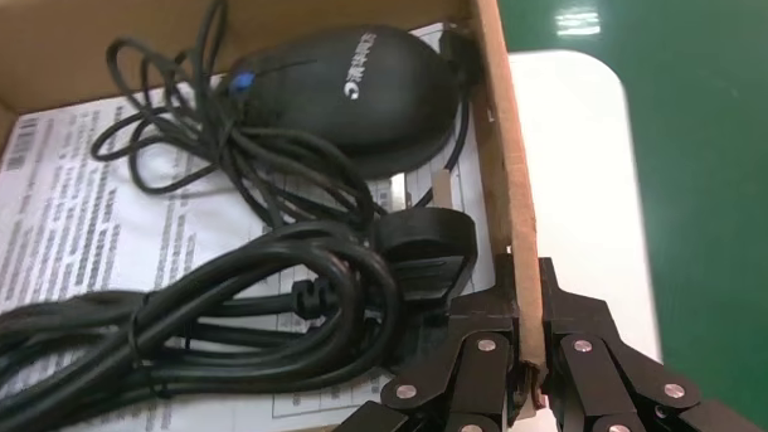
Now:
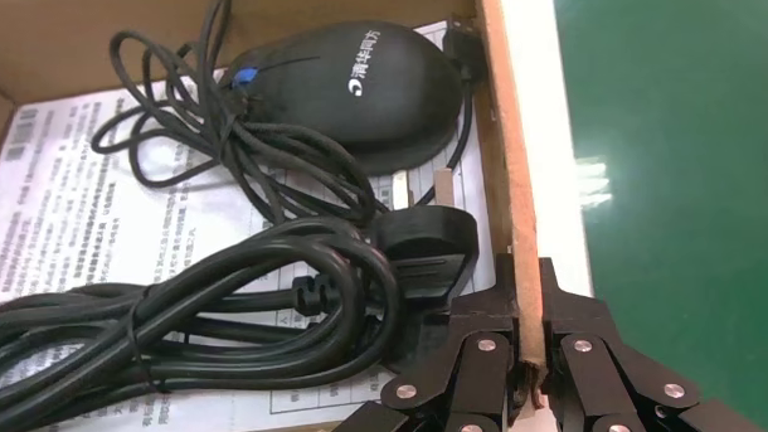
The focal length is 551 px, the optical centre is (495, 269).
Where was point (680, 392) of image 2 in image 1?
on the gripper
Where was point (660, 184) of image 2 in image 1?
[698, 278]
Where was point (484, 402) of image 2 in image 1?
on the gripper
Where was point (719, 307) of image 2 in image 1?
[750, 398]
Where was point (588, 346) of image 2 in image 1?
on the gripper
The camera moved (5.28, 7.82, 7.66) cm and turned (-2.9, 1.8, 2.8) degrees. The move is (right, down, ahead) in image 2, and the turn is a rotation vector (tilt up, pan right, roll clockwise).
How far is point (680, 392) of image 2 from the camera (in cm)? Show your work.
Match in image 1: it moves with the camera, so can't triangulate
Depth ≈ 9.9 cm
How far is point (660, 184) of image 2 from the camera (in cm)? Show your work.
Match in image 1: (698, 278)
Lens distortion: small
With the camera's turn undone = (698, 278) rotated by (2.9, -1.8, -2.8) degrees = (678, 241)
Parallax in y = 241 - 184 = 57 px
Pixels from centre = 241 - 269 = -28 px
Depth = (focal length × move down - pixels from centre × move ahead) / parallax = (551 × 7.82 - (-28) × 7.66) / 57 = (4308.82 - (-214.48)) / 57 = 4523.3 / 57 = 79.4 cm
